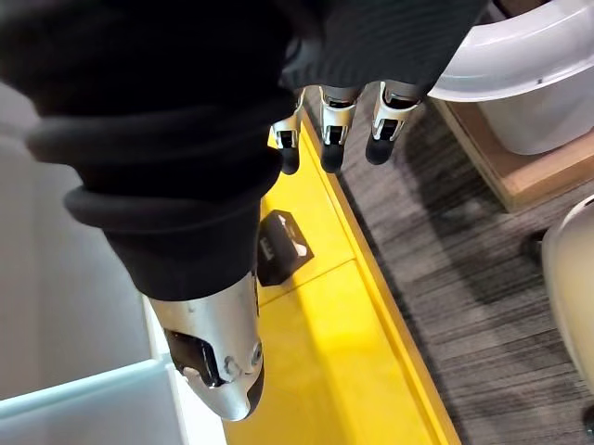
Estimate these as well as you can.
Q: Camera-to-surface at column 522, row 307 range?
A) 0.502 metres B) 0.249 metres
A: A
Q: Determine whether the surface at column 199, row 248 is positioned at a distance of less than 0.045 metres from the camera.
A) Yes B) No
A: B
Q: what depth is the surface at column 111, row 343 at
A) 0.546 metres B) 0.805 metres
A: B
